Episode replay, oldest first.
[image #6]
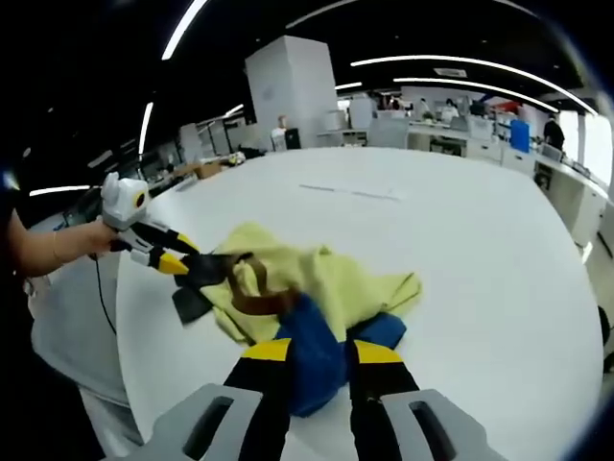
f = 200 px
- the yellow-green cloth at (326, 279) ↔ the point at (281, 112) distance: 316.7 centimetres
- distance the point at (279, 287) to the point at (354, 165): 59.0 centimetres
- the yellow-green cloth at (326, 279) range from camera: 17.4 centimetres
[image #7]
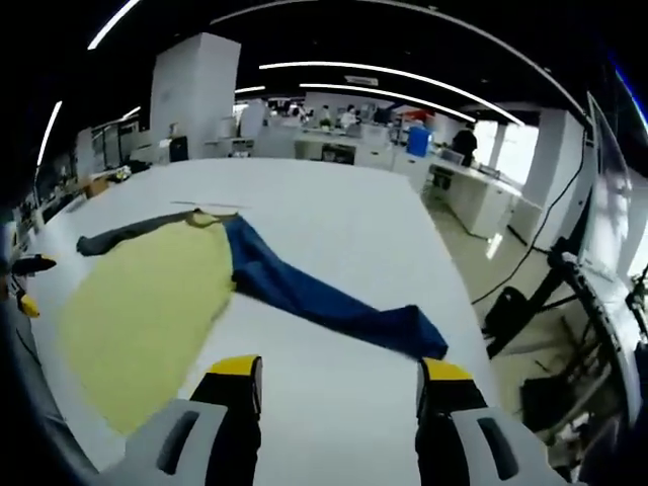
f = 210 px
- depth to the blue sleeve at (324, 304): 25.0 centimetres
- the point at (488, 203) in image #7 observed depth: 209.2 centimetres
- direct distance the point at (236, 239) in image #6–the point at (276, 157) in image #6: 96.2 centimetres
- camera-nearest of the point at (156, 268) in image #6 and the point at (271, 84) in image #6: the point at (156, 268) in image #6
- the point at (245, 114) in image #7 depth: 190.4 centimetres
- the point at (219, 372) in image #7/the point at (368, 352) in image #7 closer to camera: the point at (219, 372) in image #7
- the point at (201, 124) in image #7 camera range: 203.3 centimetres
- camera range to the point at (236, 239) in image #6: 32.2 centimetres
